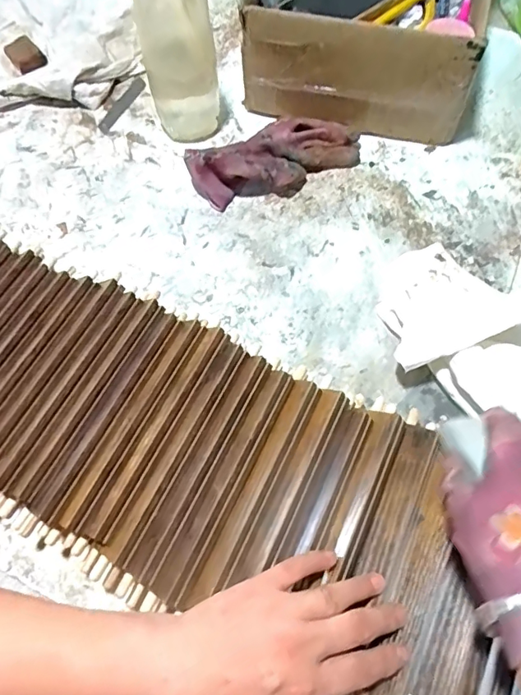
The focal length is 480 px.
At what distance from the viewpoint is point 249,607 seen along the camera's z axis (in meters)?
0.290

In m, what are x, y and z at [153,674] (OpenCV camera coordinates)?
(-0.059, 0.181, 0.267)

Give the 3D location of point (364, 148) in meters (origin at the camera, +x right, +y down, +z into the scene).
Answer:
(0.120, -0.229, 0.554)

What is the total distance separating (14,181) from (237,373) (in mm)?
380

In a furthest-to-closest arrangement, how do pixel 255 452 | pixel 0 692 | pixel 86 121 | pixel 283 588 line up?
1. pixel 86 121
2. pixel 255 452
3. pixel 283 588
4. pixel 0 692

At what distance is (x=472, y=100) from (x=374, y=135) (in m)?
0.138

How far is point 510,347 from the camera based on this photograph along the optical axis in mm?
428

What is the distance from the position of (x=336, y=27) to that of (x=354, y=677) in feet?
1.759

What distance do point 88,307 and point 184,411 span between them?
0.130m

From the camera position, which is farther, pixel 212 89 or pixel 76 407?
pixel 212 89

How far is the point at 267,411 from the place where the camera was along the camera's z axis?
38.0cm

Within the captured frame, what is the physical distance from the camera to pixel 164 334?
40.9 centimetres

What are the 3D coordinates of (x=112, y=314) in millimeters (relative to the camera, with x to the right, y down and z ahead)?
(-127, -29, 416)

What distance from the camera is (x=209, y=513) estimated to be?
13.71 inches

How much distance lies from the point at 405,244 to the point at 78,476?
1.264 feet

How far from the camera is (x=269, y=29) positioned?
0.472 m

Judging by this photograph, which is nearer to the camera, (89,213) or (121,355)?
(121,355)

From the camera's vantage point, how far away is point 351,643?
0.966 feet

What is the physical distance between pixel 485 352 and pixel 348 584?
23.1 cm

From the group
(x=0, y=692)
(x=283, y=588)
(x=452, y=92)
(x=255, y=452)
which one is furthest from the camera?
(x=452, y=92)

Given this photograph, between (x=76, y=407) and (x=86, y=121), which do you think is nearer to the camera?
(x=76, y=407)

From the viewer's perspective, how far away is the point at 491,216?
1.714 feet

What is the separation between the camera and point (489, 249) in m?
0.506
